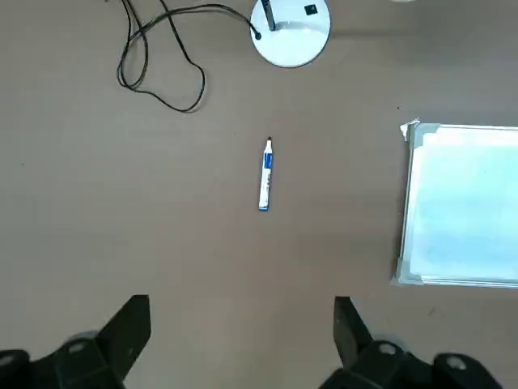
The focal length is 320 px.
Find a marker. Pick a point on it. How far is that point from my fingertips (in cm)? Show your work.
Where the fingertips would meet: pixel (243, 301), depth: about 15.6 cm
Marker: pixel (264, 174), depth: about 58.2 cm
Ahead = object depth - fingertip depth = 58.2 - 15.6 = 42.6 cm
Right of the fingertips: about 1.5 cm
Down from the fingertips: about -9.6 cm
Distance = sqrt(ahead^2 + right^2 + down^2) = sqrt(42.6^2 + 1.5^2 + (-9.6)^2) = 43.7 cm
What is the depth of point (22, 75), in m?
0.585
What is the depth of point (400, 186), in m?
0.578
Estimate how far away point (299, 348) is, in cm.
62.3
